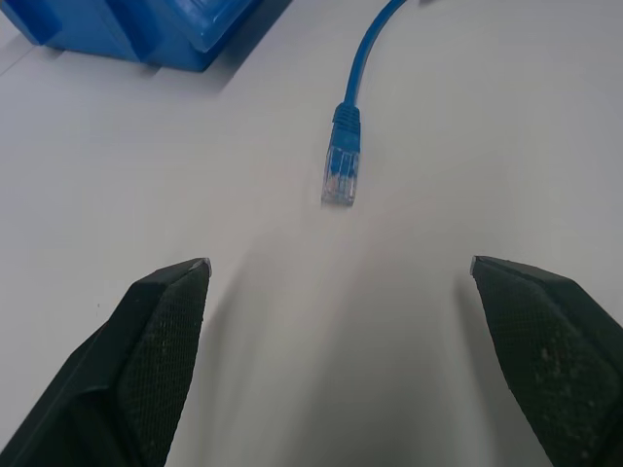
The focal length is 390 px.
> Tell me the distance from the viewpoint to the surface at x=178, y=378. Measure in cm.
7.8 centimetres
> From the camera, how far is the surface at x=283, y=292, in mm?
132 millimetres
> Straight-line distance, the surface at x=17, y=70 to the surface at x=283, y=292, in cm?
25.6 centimetres
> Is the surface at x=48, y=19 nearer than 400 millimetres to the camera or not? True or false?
true
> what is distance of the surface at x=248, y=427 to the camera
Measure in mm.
112 millimetres
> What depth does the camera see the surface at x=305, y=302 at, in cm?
12.8 centimetres
